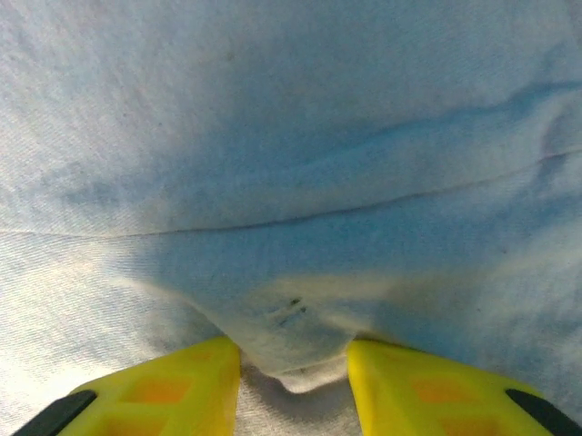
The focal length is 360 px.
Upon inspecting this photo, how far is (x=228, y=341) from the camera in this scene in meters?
0.086

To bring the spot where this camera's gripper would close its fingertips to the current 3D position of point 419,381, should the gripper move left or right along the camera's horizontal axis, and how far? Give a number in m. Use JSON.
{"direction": "right", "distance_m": 0.024}

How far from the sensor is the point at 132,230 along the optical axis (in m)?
0.083

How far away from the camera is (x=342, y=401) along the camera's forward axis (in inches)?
3.72

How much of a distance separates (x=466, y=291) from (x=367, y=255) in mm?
23

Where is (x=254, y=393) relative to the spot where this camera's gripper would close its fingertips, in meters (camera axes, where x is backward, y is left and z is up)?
(-0.003, 0.012, -0.012)

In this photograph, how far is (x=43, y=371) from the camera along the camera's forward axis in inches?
3.97

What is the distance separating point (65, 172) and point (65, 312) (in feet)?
0.129

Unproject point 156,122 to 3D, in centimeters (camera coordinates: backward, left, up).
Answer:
(-7.3, 2.8, 2.0)

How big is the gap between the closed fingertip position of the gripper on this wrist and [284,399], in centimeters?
1.5

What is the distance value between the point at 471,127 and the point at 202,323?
0.075 m

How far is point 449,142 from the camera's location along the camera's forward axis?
0.068 meters

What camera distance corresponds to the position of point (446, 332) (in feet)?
0.271

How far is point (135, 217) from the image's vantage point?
0.267 ft

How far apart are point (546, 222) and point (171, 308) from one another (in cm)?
8.7

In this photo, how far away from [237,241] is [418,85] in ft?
0.159

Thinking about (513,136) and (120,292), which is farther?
(120,292)

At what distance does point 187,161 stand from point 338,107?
0.033 meters

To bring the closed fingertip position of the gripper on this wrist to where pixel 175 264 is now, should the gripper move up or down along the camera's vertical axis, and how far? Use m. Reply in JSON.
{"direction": "up", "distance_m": 0.024}

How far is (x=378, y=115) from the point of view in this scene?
68mm

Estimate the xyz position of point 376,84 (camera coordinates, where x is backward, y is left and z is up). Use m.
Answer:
(-0.066, -0.016, 0.025)

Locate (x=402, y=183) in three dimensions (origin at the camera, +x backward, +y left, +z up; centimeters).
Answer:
(-7.2, -2.2, 0.8)

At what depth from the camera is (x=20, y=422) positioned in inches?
4.17

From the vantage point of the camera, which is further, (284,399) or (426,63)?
(284,399)
